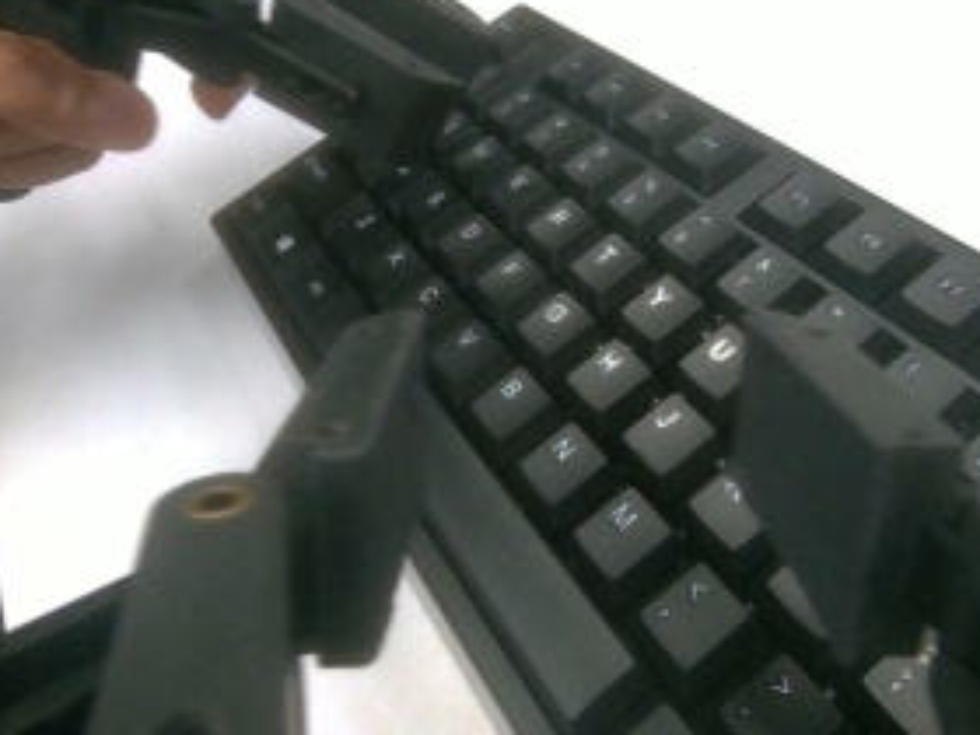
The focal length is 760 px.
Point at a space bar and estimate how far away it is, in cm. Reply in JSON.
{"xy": [561, 649], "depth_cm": 13.1}
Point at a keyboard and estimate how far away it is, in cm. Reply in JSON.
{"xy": [603, 222], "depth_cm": 19.0}
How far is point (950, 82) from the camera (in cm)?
21.1
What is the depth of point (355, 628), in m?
0.07
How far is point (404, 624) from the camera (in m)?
0.16
